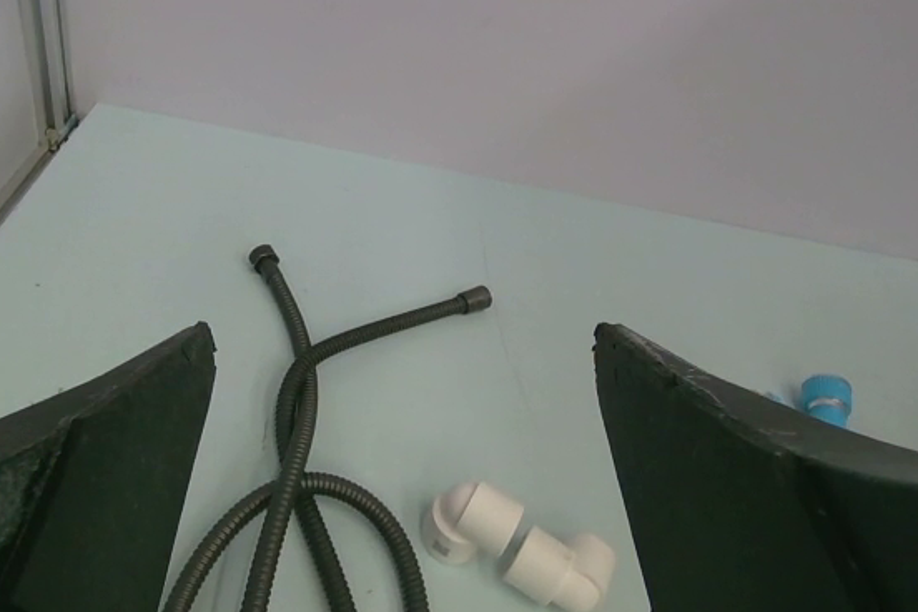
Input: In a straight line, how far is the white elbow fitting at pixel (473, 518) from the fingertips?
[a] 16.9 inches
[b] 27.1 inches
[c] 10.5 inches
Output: c
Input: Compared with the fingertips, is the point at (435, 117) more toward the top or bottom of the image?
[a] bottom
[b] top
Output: b
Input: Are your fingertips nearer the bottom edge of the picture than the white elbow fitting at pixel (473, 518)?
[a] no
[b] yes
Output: a
